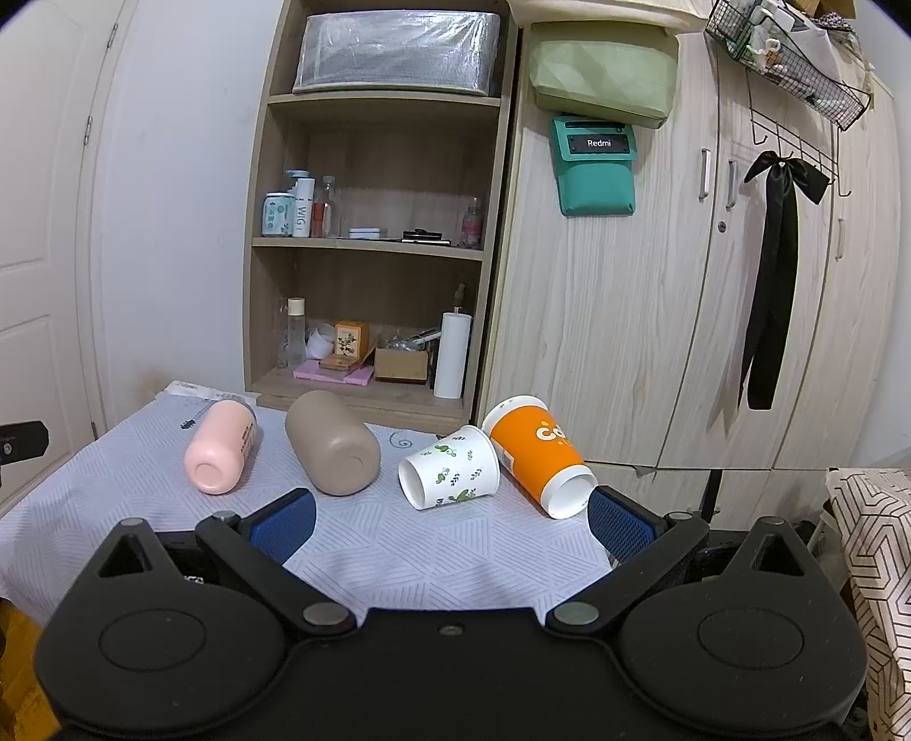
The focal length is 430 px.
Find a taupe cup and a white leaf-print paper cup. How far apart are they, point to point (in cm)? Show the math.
Taupe cup: pixel (333, 443), depth ≈ 36.8 cm
White leaf-print paper cup: pixel (450, 468), depth ≈ 38.4 cm
Offset across the image ≈ 10.7 cm
Depth offset = 38.4 - 36.8 = 1.6 cm
Total distance = √(offset across the image² + depth offset²) = √(10.7² + 1.6²) = 10.8 cm
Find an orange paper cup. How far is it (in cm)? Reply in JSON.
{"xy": [538, 456], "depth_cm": 41.4}
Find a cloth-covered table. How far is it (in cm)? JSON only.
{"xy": [399, 548], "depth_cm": 34.2}
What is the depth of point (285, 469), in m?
0.419
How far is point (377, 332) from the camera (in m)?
1.056
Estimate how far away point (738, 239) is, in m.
0.629
